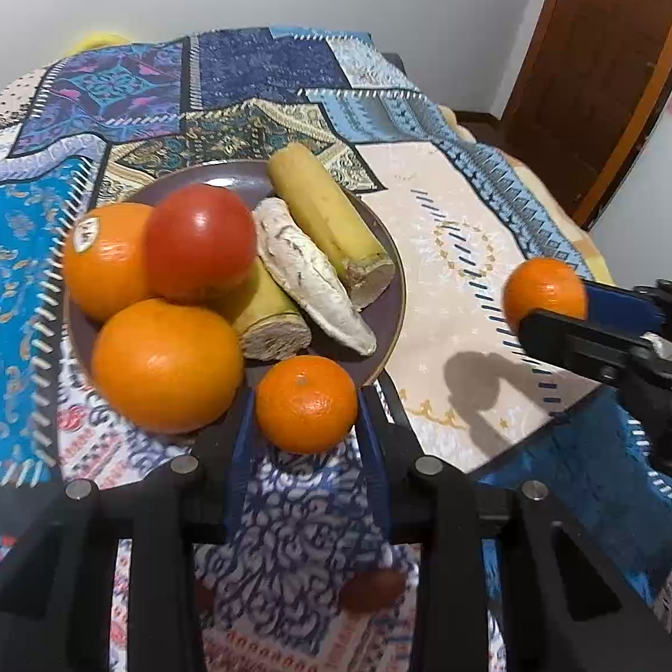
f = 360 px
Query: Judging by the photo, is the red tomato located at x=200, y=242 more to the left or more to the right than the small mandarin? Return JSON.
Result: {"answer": "left"}
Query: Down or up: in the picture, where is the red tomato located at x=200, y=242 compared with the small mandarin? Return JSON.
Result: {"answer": "up"}
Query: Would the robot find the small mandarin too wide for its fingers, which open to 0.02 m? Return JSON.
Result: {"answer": true}
